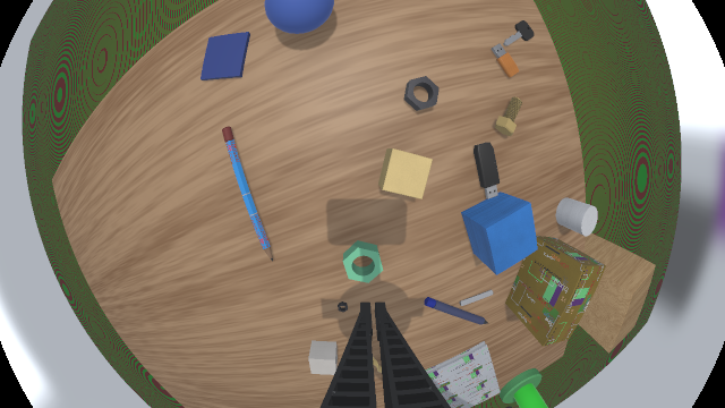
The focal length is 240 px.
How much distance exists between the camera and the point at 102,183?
191mm

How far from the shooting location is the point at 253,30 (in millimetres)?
169

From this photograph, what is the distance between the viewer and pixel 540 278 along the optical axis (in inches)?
7.76

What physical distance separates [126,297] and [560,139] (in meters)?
0.645

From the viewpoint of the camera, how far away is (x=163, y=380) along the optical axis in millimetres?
282

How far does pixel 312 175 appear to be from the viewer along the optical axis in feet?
0.669

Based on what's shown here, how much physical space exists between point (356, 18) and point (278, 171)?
15.7 cm

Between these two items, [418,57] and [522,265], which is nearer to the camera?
[418,57]

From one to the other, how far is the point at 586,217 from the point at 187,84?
43.6 cm

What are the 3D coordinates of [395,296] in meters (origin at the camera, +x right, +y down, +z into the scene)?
(0.035, 0.095, 0.235)

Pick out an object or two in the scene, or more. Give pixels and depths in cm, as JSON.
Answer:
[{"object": "block", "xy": [501, 231], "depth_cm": 17.1}, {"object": "USB stick", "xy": [487, 168], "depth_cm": 19.8}, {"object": "pen", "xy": [454, 311], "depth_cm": 23.4}, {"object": "nut", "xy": [364, 271], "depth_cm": 21.7}, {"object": "pencil", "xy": [246, 190], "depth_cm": 19.7}, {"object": "cube", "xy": [404, 172], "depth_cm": 17.5}]

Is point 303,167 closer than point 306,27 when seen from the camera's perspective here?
No

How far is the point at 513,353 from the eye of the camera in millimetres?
276

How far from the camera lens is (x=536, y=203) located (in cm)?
21.9

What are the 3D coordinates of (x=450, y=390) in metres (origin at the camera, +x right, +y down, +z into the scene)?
(0.134, 0.285, 0.274)

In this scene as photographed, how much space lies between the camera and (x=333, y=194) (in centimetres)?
20.9

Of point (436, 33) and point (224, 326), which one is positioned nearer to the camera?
point (436, 33)

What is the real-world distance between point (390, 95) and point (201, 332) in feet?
1.200
